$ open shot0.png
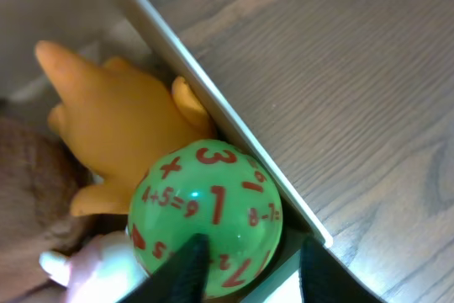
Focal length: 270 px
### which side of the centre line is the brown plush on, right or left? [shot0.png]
left

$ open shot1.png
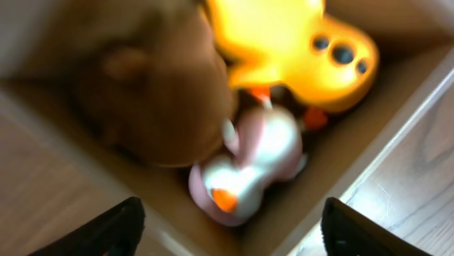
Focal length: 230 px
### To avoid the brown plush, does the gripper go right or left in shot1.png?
right

